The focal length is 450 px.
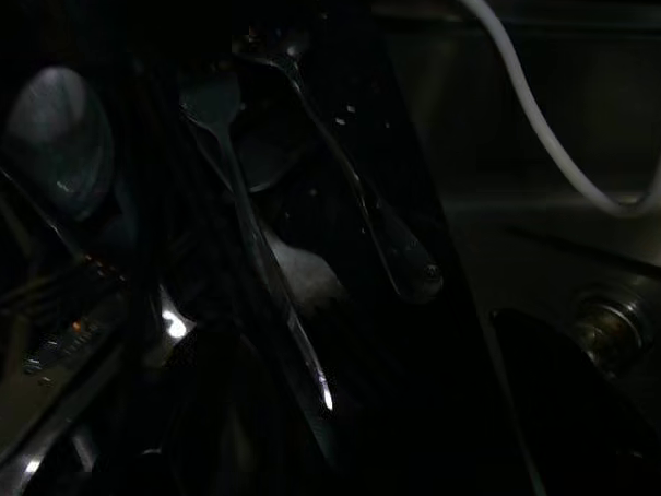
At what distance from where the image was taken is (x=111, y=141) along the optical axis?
0.172 m

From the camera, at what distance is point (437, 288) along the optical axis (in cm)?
15.8

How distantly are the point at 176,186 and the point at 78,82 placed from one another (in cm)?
6.8

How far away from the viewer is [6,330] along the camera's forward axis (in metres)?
0.128

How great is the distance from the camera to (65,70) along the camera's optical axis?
0.185 m

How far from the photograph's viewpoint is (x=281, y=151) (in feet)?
0.606

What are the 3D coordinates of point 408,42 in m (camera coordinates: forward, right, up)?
(0.332, 0.059, 0.156)

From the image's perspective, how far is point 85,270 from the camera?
14.1 cm

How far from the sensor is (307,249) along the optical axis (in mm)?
159

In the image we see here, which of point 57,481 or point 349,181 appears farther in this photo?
point 349,181

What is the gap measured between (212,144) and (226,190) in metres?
0.021

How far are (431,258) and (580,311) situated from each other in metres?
0.359

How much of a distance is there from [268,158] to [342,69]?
0.303 ft

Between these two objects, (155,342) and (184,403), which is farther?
(155,342)

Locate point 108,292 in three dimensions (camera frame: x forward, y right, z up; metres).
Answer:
(0.130, -0.064, -0.013)

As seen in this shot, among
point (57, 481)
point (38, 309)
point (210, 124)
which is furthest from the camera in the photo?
point (210, 124)

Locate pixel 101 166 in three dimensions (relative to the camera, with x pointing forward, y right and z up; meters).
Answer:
(0.164, -0.084, 0.030)

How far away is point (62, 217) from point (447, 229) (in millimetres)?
141

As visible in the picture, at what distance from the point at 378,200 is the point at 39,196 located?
12.4 centimetres

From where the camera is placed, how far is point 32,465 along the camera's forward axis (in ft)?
0.358

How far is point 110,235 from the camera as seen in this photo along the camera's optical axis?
0.150m

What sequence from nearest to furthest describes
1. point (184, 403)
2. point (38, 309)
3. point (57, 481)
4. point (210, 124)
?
point (184, 403)
point (57, 481)
point (38, 309)
point (210, 124)

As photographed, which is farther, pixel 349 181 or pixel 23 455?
pixel 349 181
